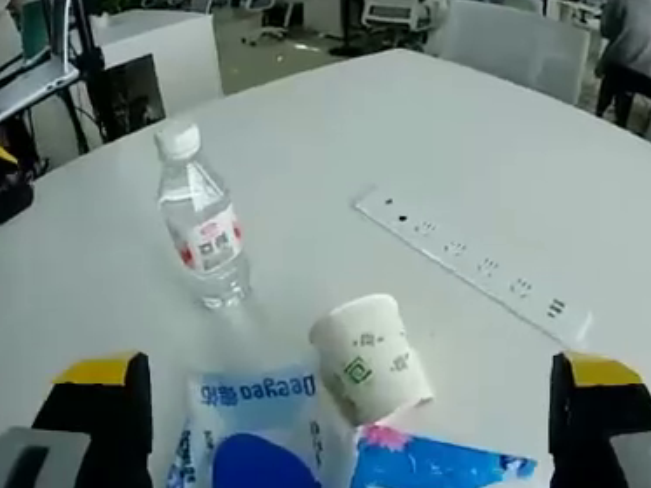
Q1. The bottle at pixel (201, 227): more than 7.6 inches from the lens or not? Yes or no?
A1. yes

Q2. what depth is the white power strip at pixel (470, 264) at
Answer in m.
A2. 0.39

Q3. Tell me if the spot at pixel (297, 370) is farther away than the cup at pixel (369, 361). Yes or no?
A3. yes

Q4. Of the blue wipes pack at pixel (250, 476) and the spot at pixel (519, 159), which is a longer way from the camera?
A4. spot at pixel (519, 159)

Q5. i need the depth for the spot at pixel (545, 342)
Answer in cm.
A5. 31

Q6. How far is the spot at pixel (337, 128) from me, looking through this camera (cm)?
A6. 63

